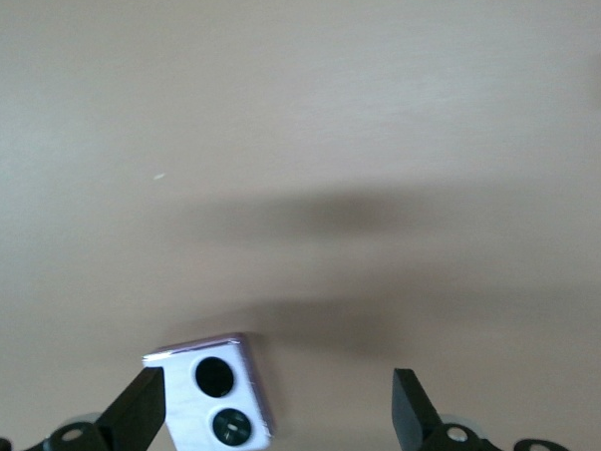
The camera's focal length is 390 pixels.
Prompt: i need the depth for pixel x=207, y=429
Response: It's 0.277 m away.

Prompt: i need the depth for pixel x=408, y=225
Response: It's 0.241 m away.

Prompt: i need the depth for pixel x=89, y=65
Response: It's 0.256 m away.

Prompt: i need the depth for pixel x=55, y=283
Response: It's 0.294 m away.

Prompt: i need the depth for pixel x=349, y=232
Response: It's 0.248 m away.

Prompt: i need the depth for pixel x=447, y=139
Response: It's 0.228 m away.

